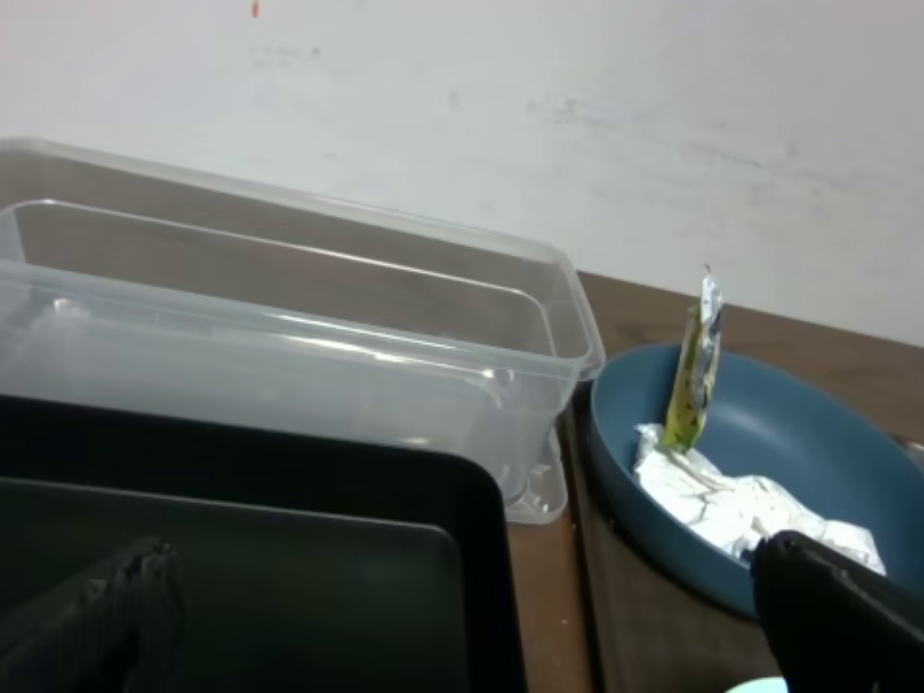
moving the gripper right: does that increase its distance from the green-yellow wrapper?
nope

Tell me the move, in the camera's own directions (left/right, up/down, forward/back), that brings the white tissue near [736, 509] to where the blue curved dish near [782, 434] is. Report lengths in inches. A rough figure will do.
right by 3 in, up by 1 in, forward by 3 in

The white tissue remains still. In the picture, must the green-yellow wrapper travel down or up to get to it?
down

